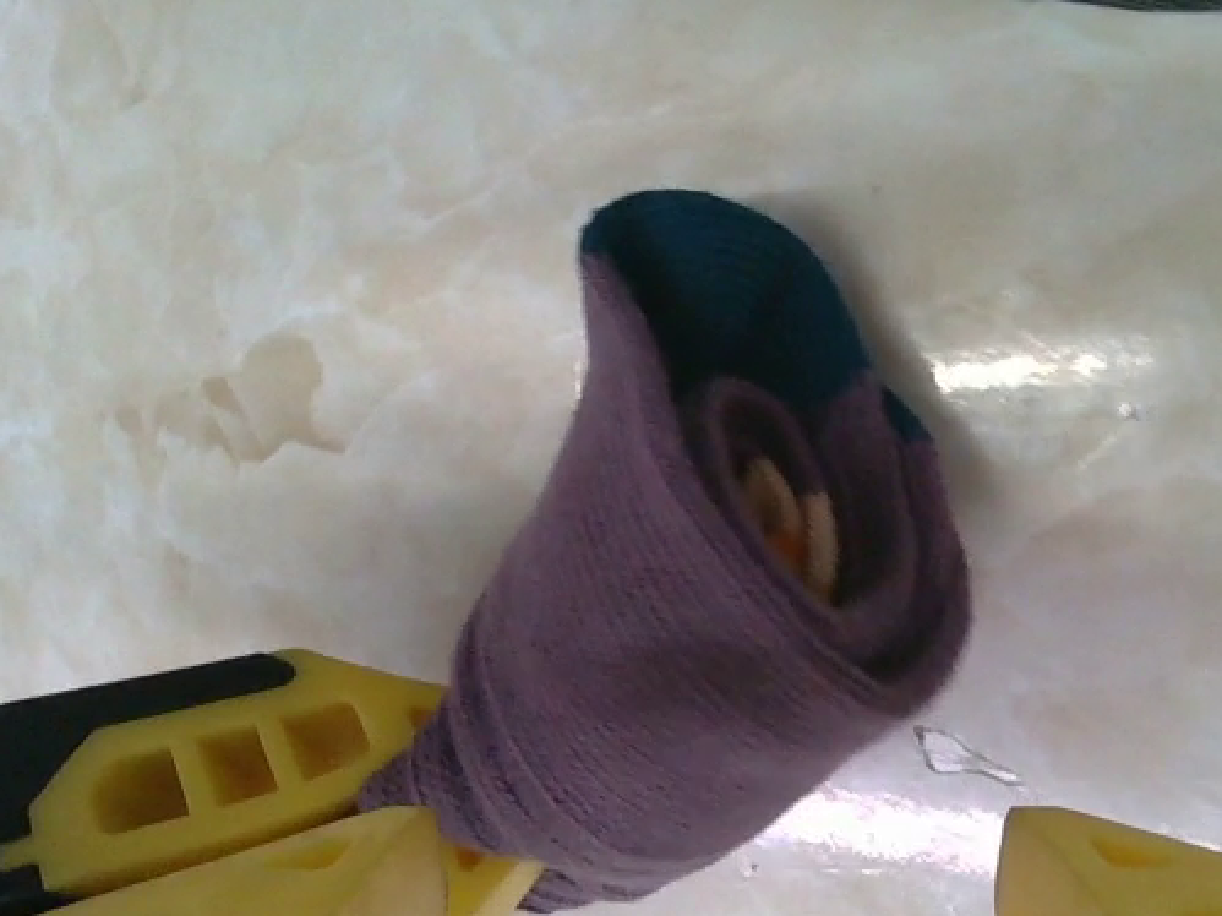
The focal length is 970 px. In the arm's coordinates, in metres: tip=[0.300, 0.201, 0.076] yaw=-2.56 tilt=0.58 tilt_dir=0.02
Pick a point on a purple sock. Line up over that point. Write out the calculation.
Purple sock: pixel (657, 689)
Where the gripper would land: (794, 783)
Error right in the picture: about -0.014 m
Error up in the picture: about 0.011 m
Picture right, in the arm's axes = (cos(yaw), sin(yaw)) = (cos(-2.56), sin(-2.56)) = (-0.836, -0.549)
Picture up, in the arm's axes = (-sin(yaw), cos(yaw)) = (0.549, -0.836)
Move = error right * picture right + error up * picture up = -0.014 * (-0.836, -0.549) + 0.011 * (0.549, -0.836) = (0.018, -0.002) m
Target = tip + move = (0.300, 0.201) + (0.018, -0.002) = (0.318, 0.199) m
Length of the move = sqrt(0.018^2 + (-0.002)^2) = 0.018 m
Lined up already (within 0.02 m)? 0.018 < 0.02, so yes
